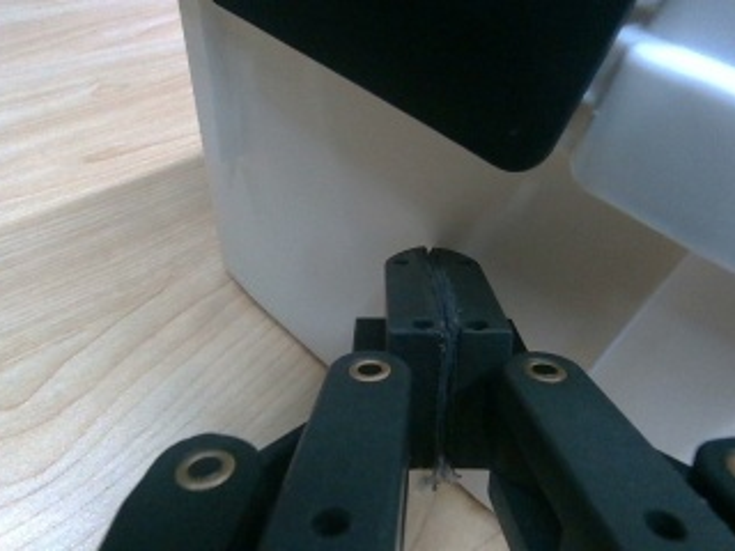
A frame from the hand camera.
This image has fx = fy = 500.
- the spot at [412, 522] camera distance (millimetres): 146
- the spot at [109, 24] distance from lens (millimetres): 341
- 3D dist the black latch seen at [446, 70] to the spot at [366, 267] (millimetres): 65
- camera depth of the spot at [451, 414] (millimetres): 81
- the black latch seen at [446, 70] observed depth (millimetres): 70
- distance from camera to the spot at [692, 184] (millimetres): 59
